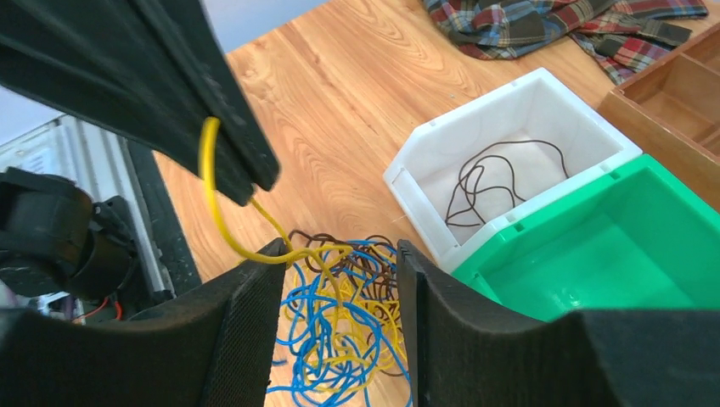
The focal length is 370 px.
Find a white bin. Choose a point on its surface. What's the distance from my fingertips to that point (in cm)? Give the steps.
Where the fingertips would meet: pixel (342, 249), depth ≈ 14.9 cm
White bin: pixel (531, 109), depth ≈ 37.4 cm
Forward = object depth - fingertip depth = 37.4 - 14.9 = 22.5 cm
Right of the fingertips ≈ 18.6 cm
Down from the fingertips ≈ -11.4 cm
Distance = √(forward² + right² + down²) = √(22.5² + 18.6² + (-11.4)²) = 31.3 cm
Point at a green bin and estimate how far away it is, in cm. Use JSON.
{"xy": [615, 249], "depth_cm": 32.9}
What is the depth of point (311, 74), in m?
0.51
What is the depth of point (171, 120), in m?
0.08
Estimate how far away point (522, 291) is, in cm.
32.5
